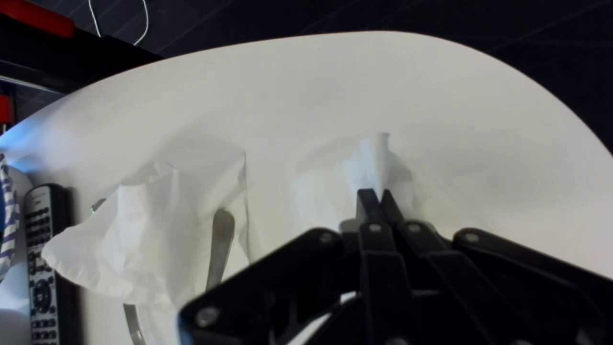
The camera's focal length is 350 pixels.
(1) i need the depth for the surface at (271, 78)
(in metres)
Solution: 0.236 m
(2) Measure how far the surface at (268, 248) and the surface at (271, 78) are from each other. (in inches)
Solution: 4.4 in
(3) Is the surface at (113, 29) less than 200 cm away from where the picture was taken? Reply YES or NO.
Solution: YES
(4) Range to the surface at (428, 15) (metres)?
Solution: 0.912 m
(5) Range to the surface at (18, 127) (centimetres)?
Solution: 39.0 cm
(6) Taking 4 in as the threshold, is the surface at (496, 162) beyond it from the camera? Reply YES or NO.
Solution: YES
